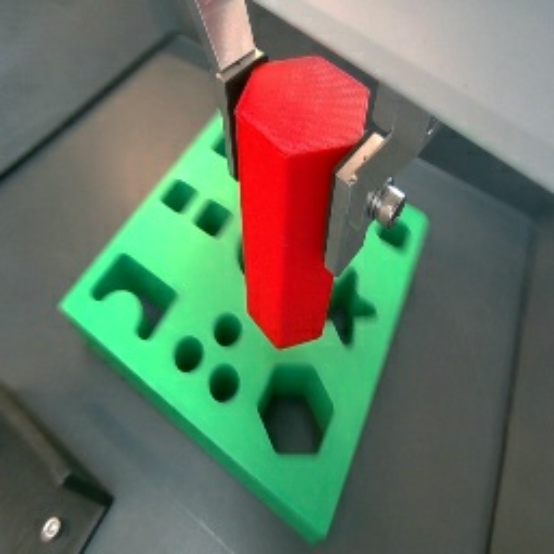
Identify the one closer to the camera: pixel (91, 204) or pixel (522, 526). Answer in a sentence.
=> From the camera's viewpoint, the closer of pixel (91, 204) and pixel (522, 526) is pixel (522, 526).
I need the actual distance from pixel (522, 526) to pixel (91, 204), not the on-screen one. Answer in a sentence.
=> The segment joining pixel (522, 526) and pixel (91, 204) has a length of 17.1 in.
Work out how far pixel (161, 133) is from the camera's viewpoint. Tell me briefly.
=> Pixel (161, 133) sits 16.6 in from the camera.
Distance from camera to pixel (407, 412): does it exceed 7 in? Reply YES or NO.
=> YES
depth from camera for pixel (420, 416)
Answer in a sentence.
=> From the look of it, pixel (420, 416) is 11.2 in from the camera.
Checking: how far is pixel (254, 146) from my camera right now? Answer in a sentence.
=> Relative to the camera, pixel (254, 146) sits at a depth of 4.8 in.
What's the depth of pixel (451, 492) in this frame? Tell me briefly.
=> Pixel (451, 492) is at a depth of 10.2 in.
